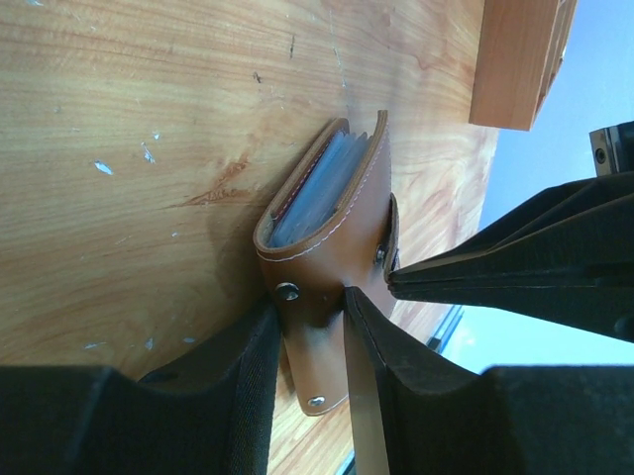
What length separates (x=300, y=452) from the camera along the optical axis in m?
0.213

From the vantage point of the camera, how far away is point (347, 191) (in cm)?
12.8

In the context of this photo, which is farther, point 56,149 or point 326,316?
point 326,316

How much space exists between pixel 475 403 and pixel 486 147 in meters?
0.499

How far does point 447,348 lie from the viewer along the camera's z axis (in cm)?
59.0

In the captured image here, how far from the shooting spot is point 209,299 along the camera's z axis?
0.399 feet

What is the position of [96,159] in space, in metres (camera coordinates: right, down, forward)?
(-0.043, -0.015, 0.082)

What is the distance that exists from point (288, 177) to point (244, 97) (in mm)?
35

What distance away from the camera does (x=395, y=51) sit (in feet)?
0.643

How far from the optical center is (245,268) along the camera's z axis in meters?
0.133

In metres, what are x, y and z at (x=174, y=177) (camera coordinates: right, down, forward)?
(-0.033, -0.014, 0.100)

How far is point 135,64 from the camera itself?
0.276ft

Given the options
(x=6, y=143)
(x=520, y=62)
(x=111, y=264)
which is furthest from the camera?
(x=520, y=62)

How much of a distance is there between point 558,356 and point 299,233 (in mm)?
662

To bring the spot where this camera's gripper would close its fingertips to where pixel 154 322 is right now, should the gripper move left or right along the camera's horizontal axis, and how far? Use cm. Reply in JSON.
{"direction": "left", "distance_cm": 3.8}

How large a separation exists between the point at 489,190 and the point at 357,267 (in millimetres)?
535

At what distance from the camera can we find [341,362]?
165 mm

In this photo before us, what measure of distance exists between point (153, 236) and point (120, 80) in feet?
0.112

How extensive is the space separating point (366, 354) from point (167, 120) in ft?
0.218

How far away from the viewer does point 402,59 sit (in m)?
0.205

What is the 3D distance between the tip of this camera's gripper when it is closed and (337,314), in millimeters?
12

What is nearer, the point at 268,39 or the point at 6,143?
the point at 6,143

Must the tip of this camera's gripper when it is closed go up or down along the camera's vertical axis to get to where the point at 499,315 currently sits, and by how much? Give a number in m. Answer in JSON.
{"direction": "down", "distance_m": 0.102}

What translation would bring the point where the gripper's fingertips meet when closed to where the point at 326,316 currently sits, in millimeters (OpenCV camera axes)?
(5, 6, -10)

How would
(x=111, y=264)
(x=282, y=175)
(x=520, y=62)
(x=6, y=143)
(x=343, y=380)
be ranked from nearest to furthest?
(x=6, y=143) → (x=111, y=264) → (x=282, y=175) → (x=343, y=380) → (x=520, y=62)

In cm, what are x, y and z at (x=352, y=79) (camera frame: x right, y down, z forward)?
(1.3, -6.1, 16.5)
